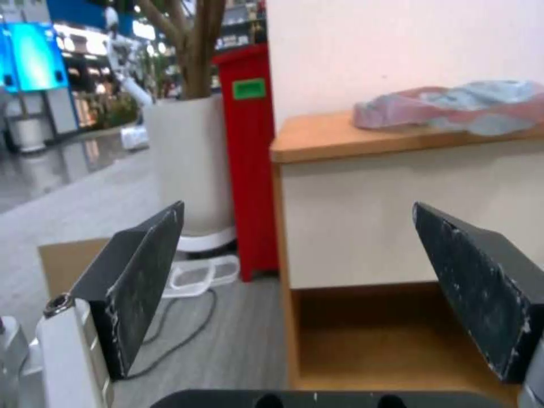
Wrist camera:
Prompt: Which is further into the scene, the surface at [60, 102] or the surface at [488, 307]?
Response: Between the surface at [60, 102] and the surface at [488, 307], the greater distance from the camera belongs to the surface at [60, 102].

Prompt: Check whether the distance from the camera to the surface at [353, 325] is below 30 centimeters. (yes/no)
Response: no

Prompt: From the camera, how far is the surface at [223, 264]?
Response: In camera coordinates, the surface at [223, 264] has a depth of 108.6 centimeters.

